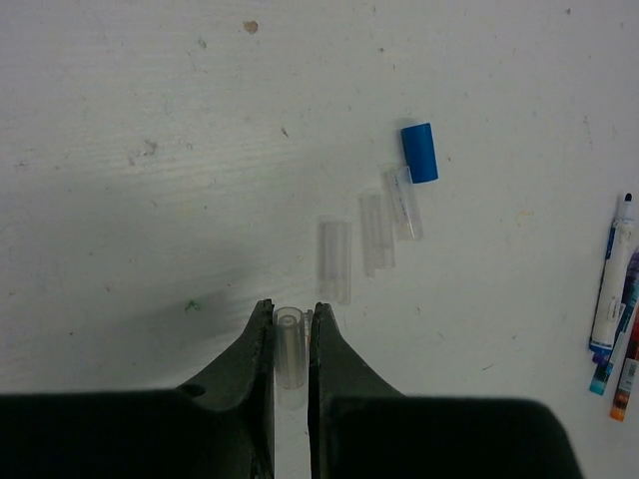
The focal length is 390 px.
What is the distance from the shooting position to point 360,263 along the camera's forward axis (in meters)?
0.209

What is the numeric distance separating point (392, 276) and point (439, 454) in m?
0.193

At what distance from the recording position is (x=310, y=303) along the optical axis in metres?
0.197

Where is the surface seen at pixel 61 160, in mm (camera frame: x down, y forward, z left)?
(-30, 141, 97)

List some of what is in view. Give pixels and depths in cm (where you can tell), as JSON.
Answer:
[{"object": "clear pen cap", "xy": [291, 344]}, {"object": "blue cap", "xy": [419, 152], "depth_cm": 20.9}]

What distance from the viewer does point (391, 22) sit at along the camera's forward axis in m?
0.206

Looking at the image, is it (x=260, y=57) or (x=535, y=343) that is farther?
(x=535, y=343)

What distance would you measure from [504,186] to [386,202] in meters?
0.100

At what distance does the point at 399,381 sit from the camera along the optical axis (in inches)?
9.11

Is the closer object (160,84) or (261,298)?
(160,84)

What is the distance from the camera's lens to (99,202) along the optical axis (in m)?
0.148

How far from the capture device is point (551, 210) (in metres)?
0.289

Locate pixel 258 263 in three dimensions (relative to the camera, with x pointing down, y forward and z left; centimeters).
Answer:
(1.0, 18.2, 3.1)

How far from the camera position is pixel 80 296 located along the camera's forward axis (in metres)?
0.148

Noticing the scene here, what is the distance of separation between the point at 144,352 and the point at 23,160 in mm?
85

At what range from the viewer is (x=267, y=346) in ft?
0.318

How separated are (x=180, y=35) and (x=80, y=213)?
8.1 cm

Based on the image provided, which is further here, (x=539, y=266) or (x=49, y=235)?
(x=539, y=266)
